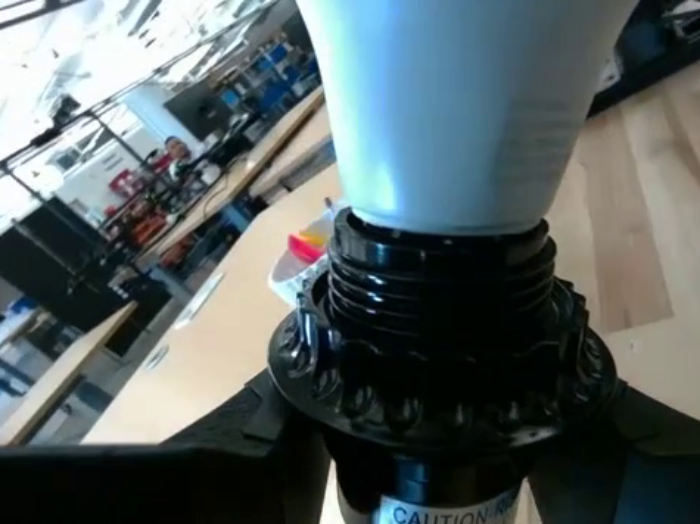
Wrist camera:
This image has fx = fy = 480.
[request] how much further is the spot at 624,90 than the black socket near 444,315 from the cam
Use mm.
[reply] 423 millimetres
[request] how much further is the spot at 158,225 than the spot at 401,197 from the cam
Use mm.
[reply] 3742 millimetres
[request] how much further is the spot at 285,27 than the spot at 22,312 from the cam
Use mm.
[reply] 938 millimetres
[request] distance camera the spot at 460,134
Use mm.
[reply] 61 millimetres
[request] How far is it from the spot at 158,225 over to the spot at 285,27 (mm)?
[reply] 2823 millimetres
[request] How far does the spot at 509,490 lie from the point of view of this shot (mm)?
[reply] 73 millimetres
